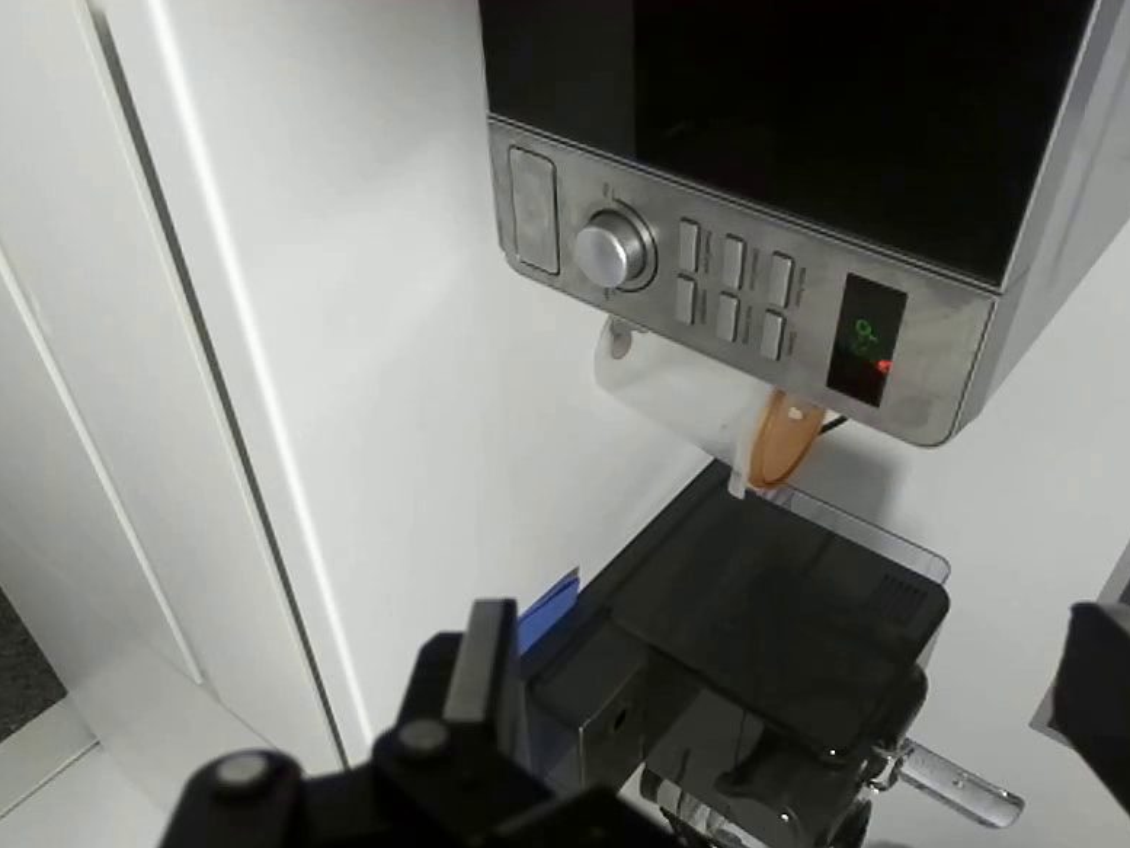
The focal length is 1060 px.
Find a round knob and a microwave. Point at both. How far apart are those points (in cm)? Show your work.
Round knob: pixel (611, 245), depth ~ 45.0 cm
Microwave: pixel (825, 175), depth ~ 37.6 cm
Difference in the image plane ~ 7.5 cm
Depth difference = 45.0 - 37.6 = 7.4 cm
Distance = sqrt(difference in the image plane**2 + depth difference**2) = sqrt(7.5**2 + 7.4**2) = 10.5 cm
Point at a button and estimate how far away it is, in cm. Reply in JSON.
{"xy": [780, 262], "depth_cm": 40.8}
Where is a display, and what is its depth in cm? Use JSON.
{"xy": [870, 303], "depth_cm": 39.4}
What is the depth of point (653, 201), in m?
0.435
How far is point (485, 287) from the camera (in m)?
0.565
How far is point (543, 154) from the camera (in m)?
0.463
